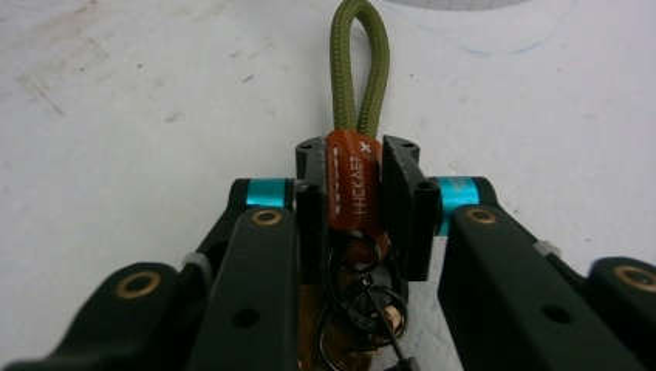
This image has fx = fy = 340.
The depth of the surface at (53,322) is 88mm.
Comparing the surface at (531,181) and the keychain located at (351,181), the more distant object is the surface at (531,181).
A straight line from the keychain located at (351,181) to the surface at (181,84) would be 85mm long.
The distance between the lens and the surface at (181,84) is 129mm.
From the camera's viewpoint, the farther of the surface at (420,57) and the surface at (492,285) is the surface at (420,57).
The camera's distance to the surface at (67,302) comes out to 91mm.
The surface at (492,142) is at a depth of 123mm.
